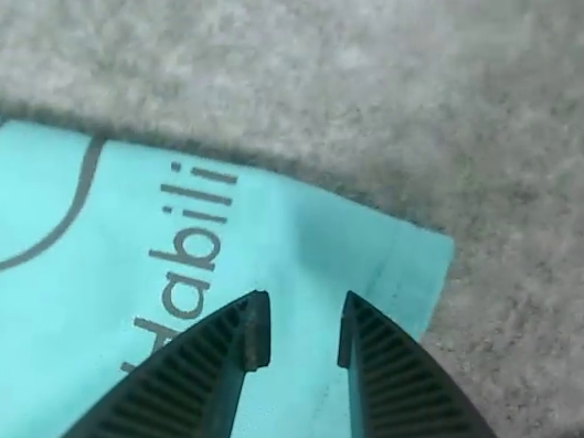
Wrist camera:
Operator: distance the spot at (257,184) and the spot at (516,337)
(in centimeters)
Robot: roughly 9.6 cm
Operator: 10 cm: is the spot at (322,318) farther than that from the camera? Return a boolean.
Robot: true
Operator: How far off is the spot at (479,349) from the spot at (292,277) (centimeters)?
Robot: roughly 6.8 cm
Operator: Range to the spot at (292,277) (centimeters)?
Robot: roughly 14.0 cm
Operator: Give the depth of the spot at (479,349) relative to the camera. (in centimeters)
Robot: roughly 15.8 cm
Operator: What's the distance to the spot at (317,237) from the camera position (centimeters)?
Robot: roughly 13.8 cm
